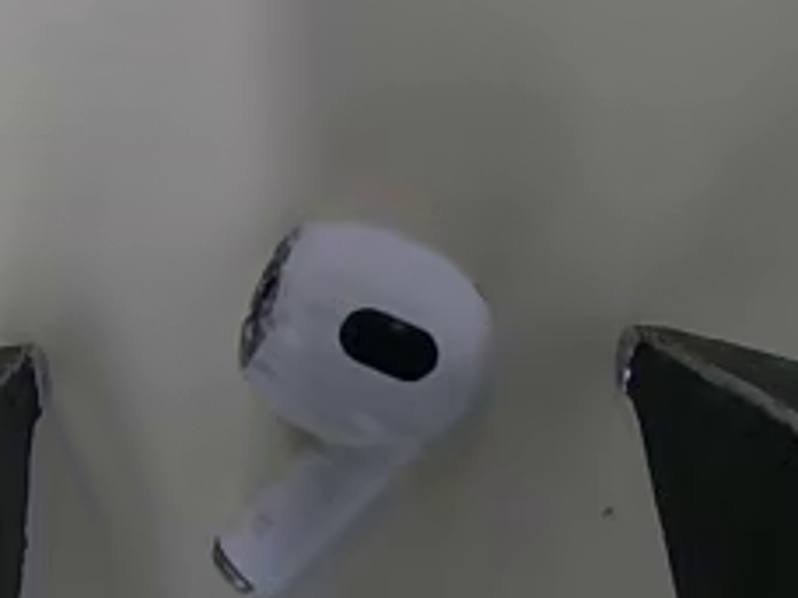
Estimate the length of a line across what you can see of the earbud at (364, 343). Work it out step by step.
Real size: about 2.4 cm
Edges: (340, 539), (378, 230)
Size in the image = sqrt((378 - 340)^2 + (539 - 230)^2) = 311 px
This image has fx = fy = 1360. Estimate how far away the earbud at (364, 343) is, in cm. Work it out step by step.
Depth = focal length * real size / size in the image = 1360 * 2.4 / 311 = 10.5 cm
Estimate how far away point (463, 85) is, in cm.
9.6
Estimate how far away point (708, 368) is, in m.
0.09
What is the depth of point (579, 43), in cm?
9.5
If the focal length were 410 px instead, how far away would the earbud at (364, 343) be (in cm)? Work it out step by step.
Depth = focal length * real size / size in the image = 410 * 2.4 / 311 = 3.2 cm
